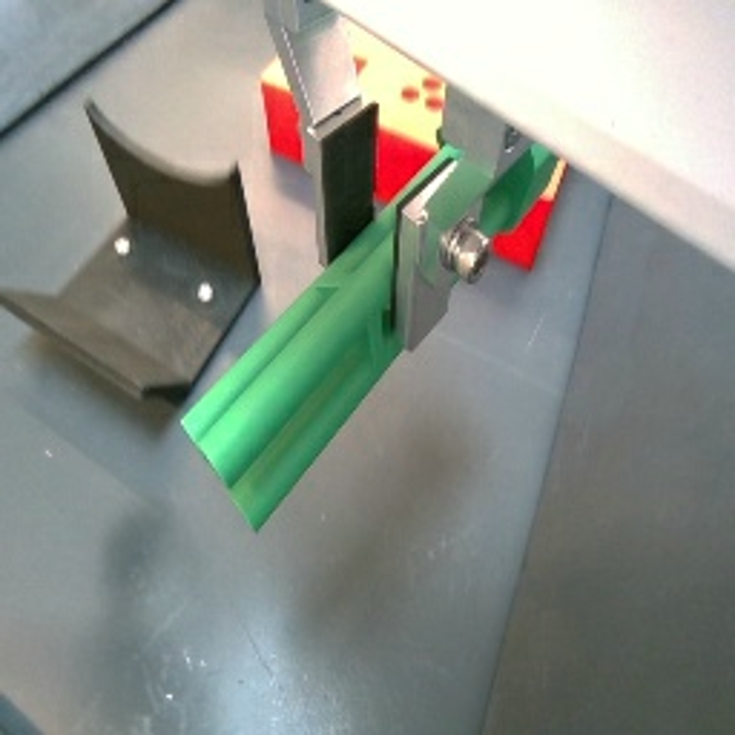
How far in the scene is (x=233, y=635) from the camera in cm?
21.7

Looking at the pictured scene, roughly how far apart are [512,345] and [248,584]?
19.4cm

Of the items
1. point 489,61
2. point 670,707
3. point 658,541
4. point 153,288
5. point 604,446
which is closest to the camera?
point 489,61

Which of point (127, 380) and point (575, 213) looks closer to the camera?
point (127, 380)

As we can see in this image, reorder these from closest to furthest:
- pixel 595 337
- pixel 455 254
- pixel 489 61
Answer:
1. pixel 489 61
2. pixel 455 254
3. pixel 595 337

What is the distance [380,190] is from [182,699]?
0.279 meters

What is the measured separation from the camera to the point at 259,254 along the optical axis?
0.332 meters

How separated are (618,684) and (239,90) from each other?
44.5 cm

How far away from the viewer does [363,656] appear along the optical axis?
213 millimetres

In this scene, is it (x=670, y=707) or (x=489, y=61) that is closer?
(x=489, y=61)

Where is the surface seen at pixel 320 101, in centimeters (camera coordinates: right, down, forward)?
(-1.1, -5.5, 12.4)

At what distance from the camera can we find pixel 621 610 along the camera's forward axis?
0.178 meters

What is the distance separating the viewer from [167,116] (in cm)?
41.1

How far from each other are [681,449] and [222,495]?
22.7 centimetres

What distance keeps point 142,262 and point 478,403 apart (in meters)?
0.244

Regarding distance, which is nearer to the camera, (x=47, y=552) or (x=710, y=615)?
(x=710, y=615)

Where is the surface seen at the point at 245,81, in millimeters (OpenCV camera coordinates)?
(-111, -210, 435)

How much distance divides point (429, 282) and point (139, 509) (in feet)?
0.667

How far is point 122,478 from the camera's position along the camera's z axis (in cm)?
25.4

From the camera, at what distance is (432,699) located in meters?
0.205

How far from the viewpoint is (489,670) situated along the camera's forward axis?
21.0cm

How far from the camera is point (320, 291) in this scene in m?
0.135

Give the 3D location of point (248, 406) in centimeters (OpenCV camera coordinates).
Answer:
(-2.8, 0.7, 11.5)
